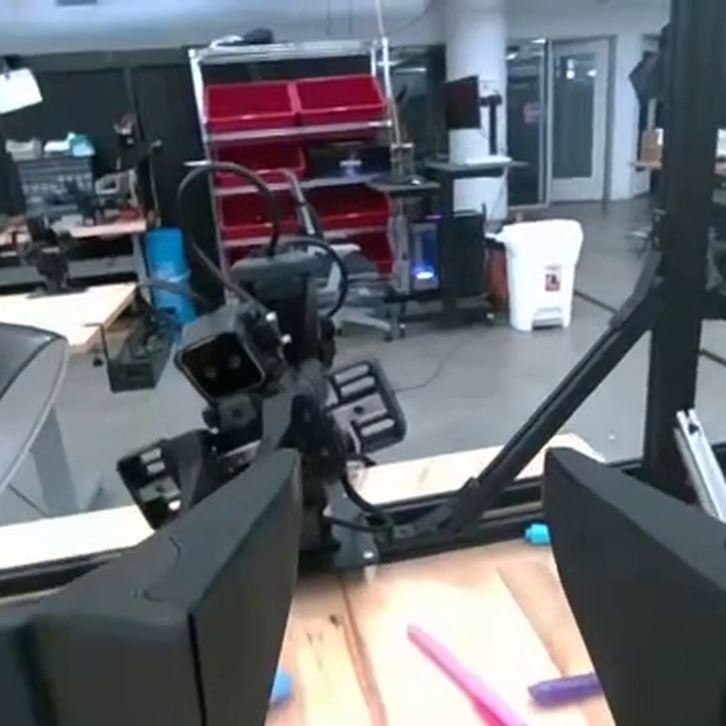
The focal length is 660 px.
Forward distance along the gripper's pointing direction, fingertips to the pink marker at (x=472, y=684)?
A: 26.3 centimeters
B: 16.7 centimeters
C: 41.3 centimeters
A

to point at the purple marker at (x=557, y=692) how must the gripper move in left right and up down
A: 12.1 centimeters left; 31.2 centimeters down
B: 12.1 centimeters right; 31.2 centimeters down
C: 12.1 centimeters left; 31.2 centimeters up
D: 12.1 centimeters right; 31.2 centimeters up
B

In this picture, how far from the camera is the purple marker at (x=557, y=692)?
A: 24.1 centimeters
B: 12.8 centimeters
C: 45.3 centimeters
C

How much lateral travel brings the tool tip in line with the pink marker at (x=472, y=684)?
A: 6.3 centimeters right
B: 6.3 centimeters left
A

